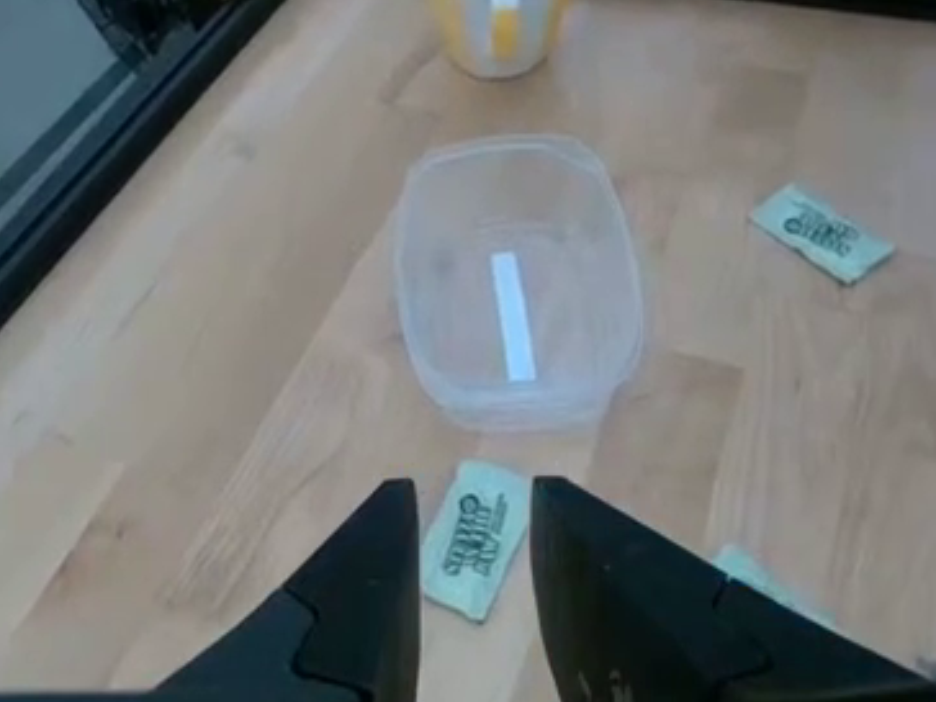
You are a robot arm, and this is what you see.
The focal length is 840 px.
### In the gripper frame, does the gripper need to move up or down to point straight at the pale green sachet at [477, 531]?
down

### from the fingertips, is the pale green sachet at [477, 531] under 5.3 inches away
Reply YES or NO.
NO

